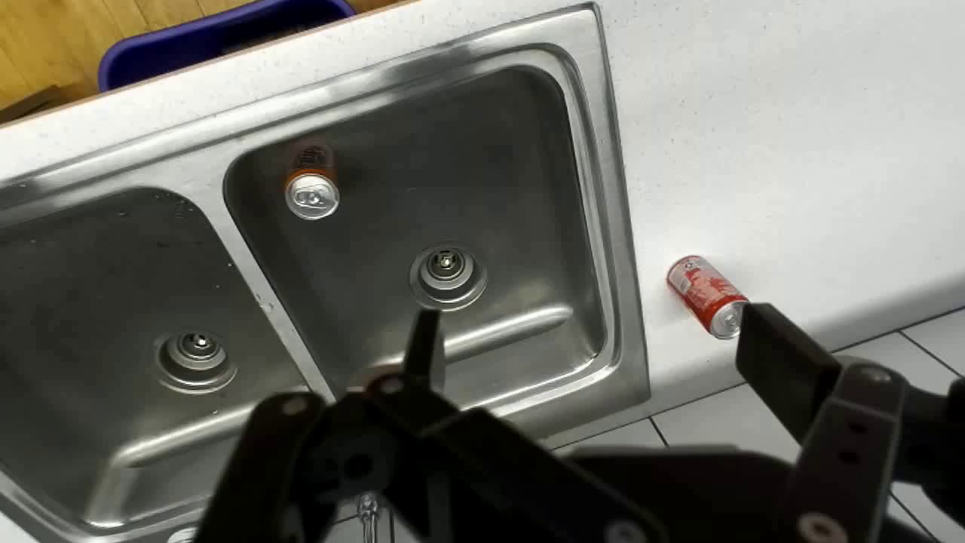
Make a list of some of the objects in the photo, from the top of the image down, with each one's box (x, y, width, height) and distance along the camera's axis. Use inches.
1. stainless steel sink: [0, 8, 648, 534]; 28.0 in
2. red soda can: [667, 256, 82, 83]; 24.7 in

